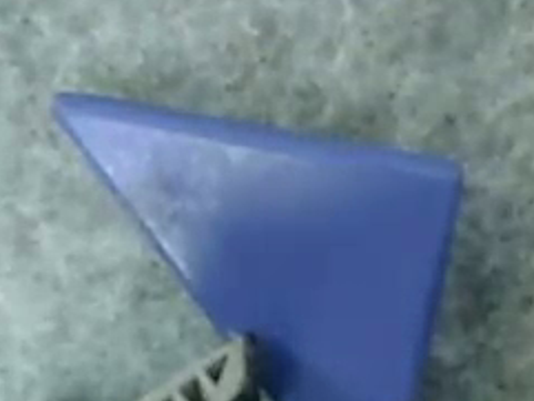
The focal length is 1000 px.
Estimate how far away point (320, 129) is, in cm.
11.2
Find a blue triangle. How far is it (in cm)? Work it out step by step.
Pixel: (309, 242)
Edge pixels: (213, 319), (423, 155)
Apparent size = √((423 - 213)² + (319 - 155)²) = 266 px
Real size ≈ 2.9 cm
Depth = focal length · real size / apparent size = 1000 · 2.9 / 266 = 10.9 cm
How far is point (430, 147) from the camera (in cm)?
11.3
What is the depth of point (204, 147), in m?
0.104
